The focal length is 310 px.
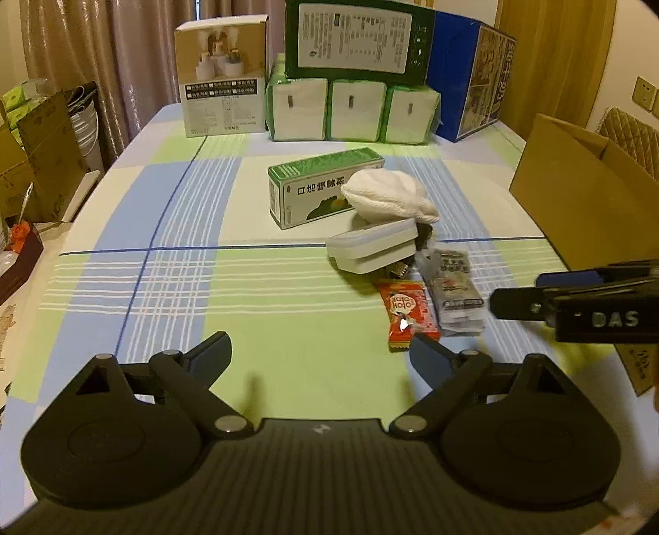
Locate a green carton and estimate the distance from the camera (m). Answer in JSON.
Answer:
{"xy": [317, 184], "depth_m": 0.278}

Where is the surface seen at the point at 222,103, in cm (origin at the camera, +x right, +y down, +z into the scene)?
(-14.9, -23.6, 39.9)

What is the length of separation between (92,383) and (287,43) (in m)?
0.409

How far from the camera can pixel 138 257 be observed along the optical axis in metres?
0.263

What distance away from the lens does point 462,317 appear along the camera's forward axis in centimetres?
21.5

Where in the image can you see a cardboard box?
(585,189)

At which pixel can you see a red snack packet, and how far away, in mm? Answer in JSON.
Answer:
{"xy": [407, 312], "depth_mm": 220}

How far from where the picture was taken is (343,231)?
302 mm

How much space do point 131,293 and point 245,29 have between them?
14.16 inches

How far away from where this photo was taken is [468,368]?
85mm

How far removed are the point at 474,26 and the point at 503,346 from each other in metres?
0.447

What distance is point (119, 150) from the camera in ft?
4.001

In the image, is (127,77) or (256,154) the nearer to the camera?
(256,154)

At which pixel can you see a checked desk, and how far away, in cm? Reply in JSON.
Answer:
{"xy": [173, 230], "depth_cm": 29.0}

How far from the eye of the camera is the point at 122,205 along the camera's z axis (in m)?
0.314

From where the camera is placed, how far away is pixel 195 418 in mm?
62

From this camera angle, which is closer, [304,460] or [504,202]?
[304,460]

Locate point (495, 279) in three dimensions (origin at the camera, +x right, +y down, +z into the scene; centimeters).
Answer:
(17.0, 1.6, 26.9)

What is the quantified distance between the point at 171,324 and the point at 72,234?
205mm

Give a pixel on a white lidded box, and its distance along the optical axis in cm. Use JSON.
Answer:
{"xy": [372, 246], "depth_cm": 22.2}

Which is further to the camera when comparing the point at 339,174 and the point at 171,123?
the point at 171,123

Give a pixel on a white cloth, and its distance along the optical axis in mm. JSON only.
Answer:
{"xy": [389, 195], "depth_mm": 236}

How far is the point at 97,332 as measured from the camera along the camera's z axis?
204 mm
